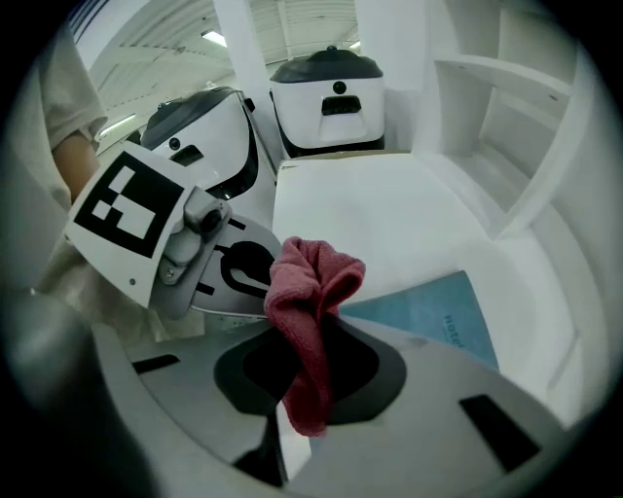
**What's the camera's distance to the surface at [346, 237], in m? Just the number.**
0.202

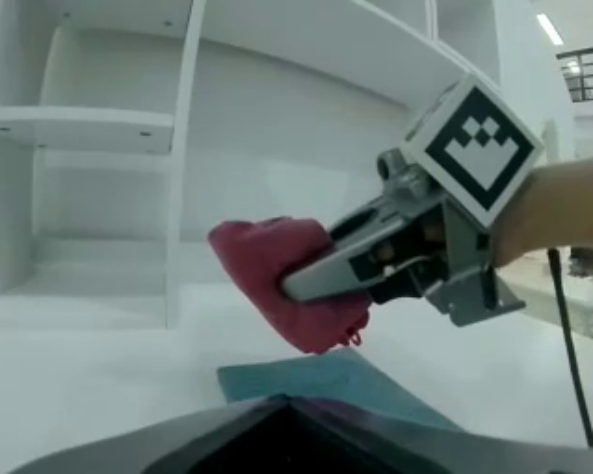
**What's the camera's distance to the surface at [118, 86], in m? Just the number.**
0.450

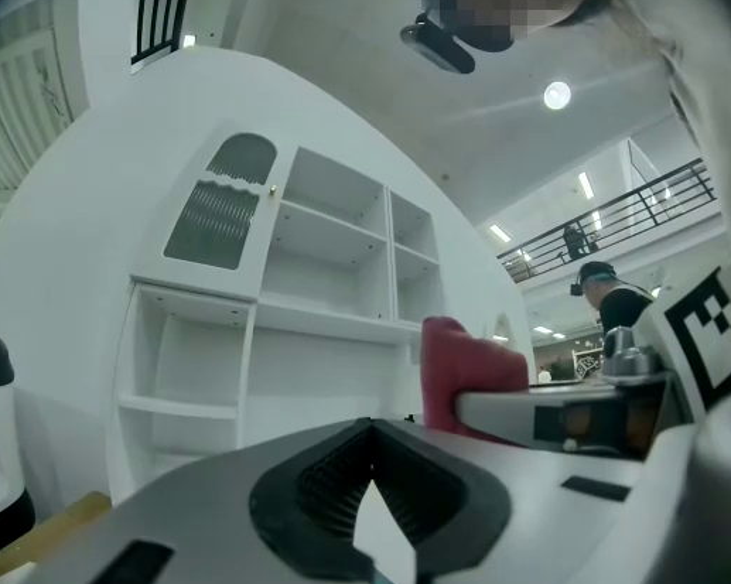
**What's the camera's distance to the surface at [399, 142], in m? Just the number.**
4.215

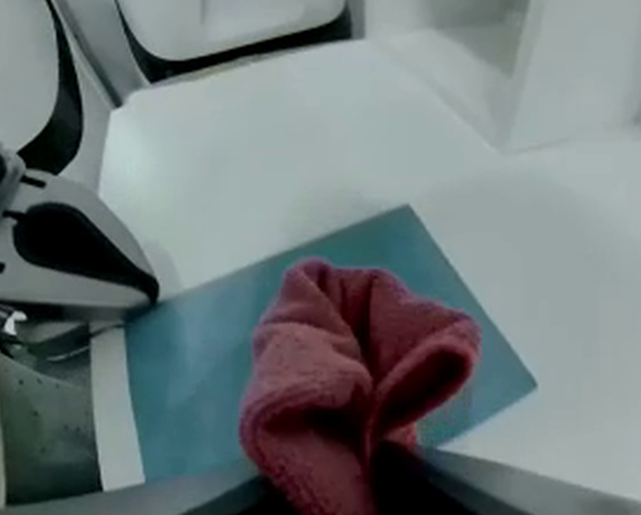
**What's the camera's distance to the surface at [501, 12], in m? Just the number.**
0.442

